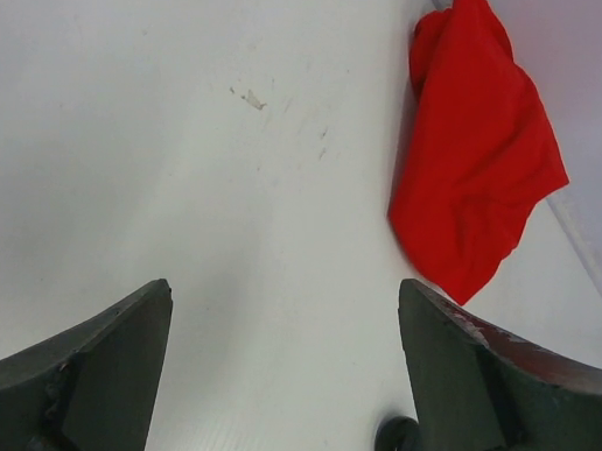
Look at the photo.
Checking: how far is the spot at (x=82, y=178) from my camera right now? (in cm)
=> Looks like 21.3 cm.
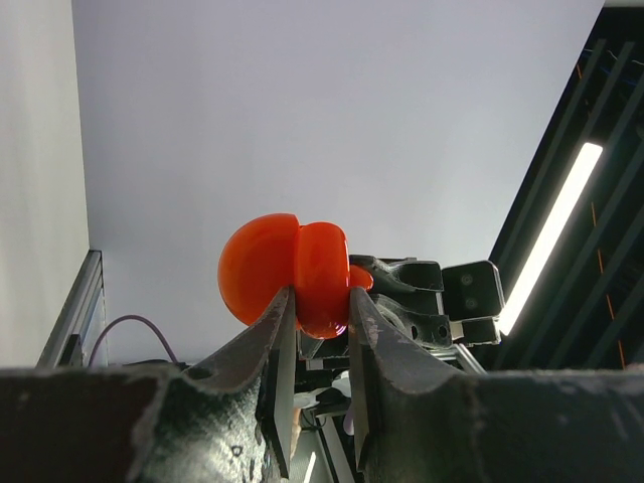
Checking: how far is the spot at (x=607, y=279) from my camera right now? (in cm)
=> Looks like 201.8 cm.
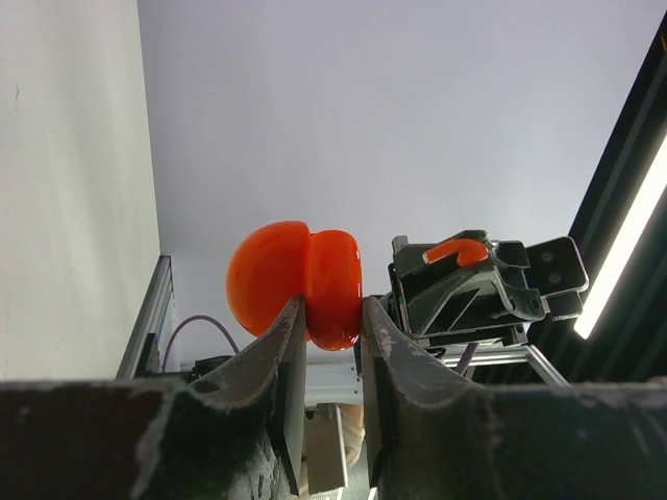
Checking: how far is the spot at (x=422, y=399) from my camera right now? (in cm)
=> Looks like 6.1 cm.
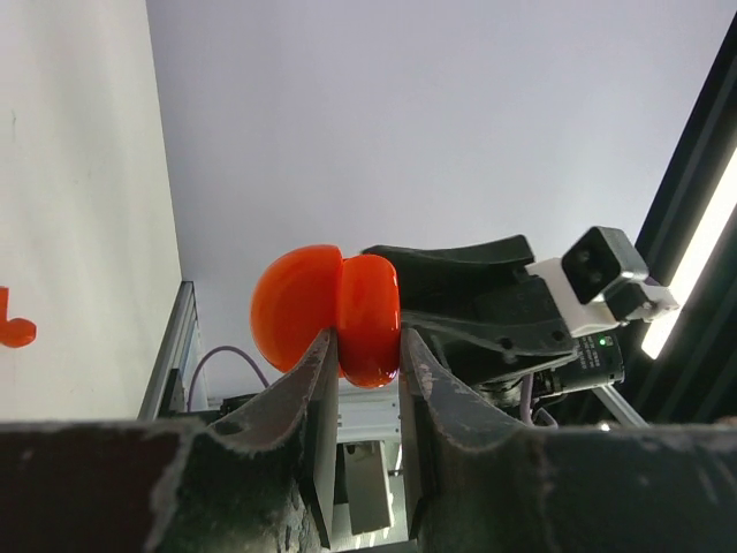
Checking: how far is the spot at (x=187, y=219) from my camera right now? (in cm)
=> Looks like 72.6 cm.
